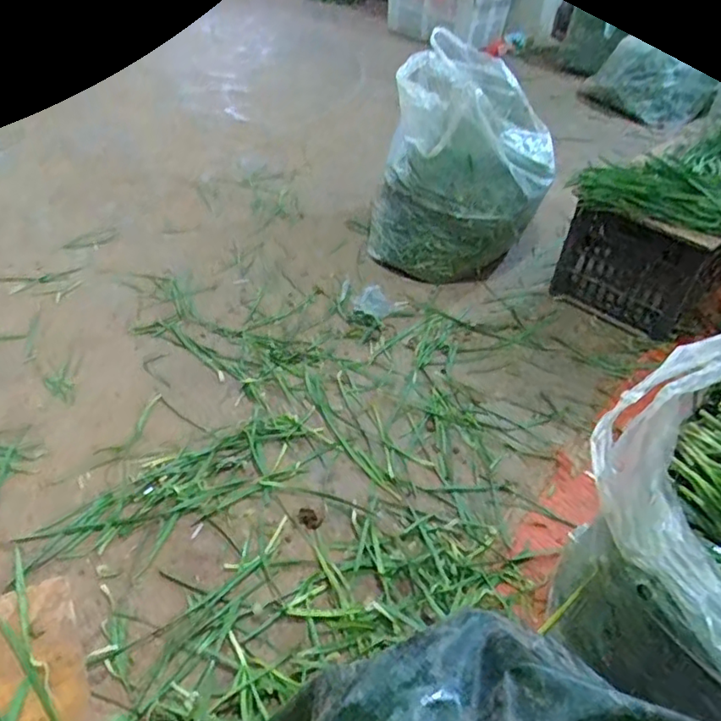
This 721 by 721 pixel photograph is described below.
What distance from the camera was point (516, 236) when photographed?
1547mm

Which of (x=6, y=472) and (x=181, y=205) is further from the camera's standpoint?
(x=181, y=205)

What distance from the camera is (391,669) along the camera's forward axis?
0.454m

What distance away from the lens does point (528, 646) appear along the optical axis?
19.18 inches

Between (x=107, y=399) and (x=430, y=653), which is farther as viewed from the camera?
(x=107, y=399)

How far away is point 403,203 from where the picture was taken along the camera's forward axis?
1.508m

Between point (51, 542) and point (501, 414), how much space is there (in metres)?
0.830

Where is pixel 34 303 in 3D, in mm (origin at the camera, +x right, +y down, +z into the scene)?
(-743, -130, 1403)

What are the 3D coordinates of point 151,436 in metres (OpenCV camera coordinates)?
(-0.379, 0.138, 1.119)

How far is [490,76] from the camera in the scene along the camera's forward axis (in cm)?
160.8

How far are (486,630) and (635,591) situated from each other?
25.4cm

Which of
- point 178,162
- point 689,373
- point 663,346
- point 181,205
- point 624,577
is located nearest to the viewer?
point 624,577

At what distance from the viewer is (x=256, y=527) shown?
39.30 inches

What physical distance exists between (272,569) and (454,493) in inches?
13.40

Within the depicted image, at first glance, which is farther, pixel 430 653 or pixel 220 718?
pixel 220 718

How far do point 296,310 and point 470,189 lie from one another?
495 millimetres

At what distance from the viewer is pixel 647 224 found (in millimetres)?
1350

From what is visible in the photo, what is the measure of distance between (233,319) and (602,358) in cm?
86.4

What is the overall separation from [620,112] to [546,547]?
204.2cm

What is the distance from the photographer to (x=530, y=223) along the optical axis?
1.562 m

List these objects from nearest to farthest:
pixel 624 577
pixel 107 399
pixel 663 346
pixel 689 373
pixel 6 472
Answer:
pixel 624 577 < pixel 689 373 < pixel 6 472 < pixel 107 399 < pixel 663 346

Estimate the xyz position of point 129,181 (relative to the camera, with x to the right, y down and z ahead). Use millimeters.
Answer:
(-703, -546, 1878)

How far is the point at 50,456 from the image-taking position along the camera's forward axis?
1.063m
